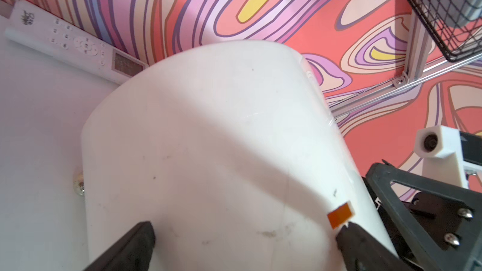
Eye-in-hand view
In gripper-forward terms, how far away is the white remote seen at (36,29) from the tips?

17.6 cm from the fingertips.

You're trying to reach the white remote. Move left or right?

Should be left.

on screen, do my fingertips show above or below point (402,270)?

In the shot, the fingertips are above point (402,270).

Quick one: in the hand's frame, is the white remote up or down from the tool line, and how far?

Roughly 7.3 cm up.

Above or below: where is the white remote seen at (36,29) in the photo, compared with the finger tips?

The white remote seen at (36,29) appears above the finger tips in the photo.

